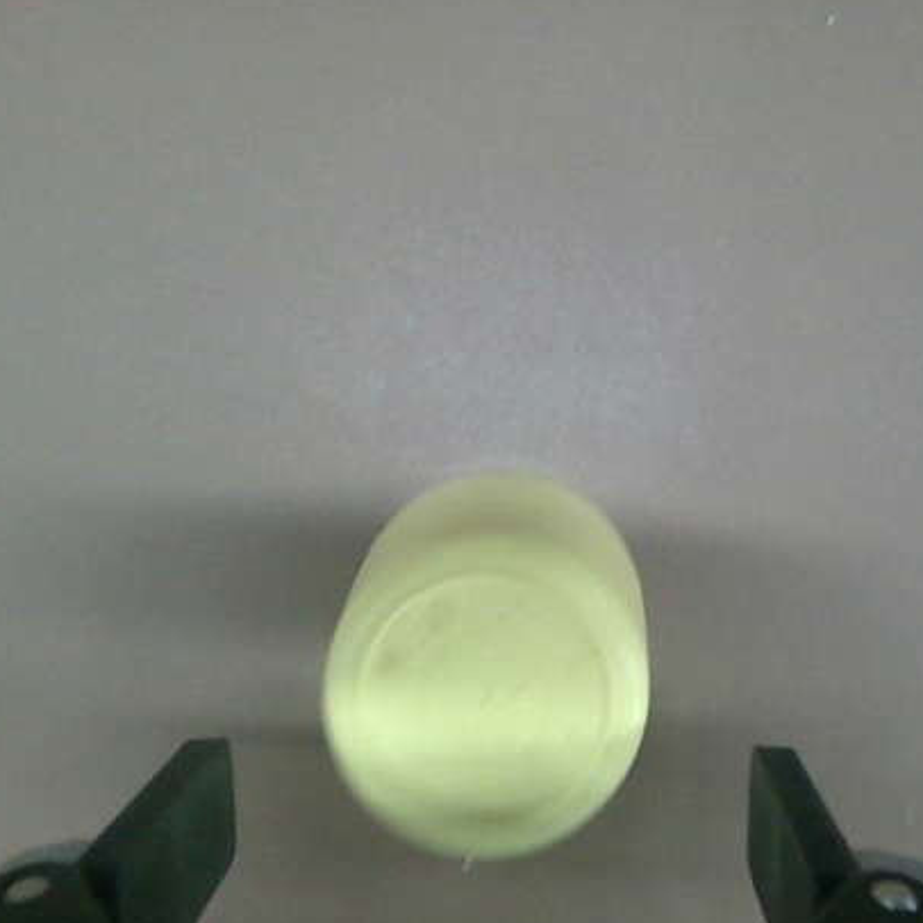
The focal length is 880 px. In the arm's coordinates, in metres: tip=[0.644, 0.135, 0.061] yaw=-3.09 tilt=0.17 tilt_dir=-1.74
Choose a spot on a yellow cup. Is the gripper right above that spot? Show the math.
Yellow cup: at (489, 649)
Where the gripper would land: (500, 767)
Error right in the image ≈ -0.001 m
Error up in the image ≈ 0.025 m
Image right, in the arm's axes = (cos(yaw), sin(yaw)) = (cos(-3.09), sin(-3.09)) = (-0.999, -0.052)
Image up, in the arm's axes = (-sin(yaw), cos(yaw)) = (0.052, -0.999)
Move = error right * image right + error up * image up = -0.001 * (-0.999, -0.052) + 0.025 * (0.052, -0.999) = (0.002, -0.025) m
Target = tip + move = (0.644, 0.135) + (0.002, -0.025) = (0.646, 0.110) m
Length of the move = sqrt(0.002^2 + (-0.025)^2) = 0.025 m
Lined up (within 0.02 m)? 0.025 >= 0.02, so no
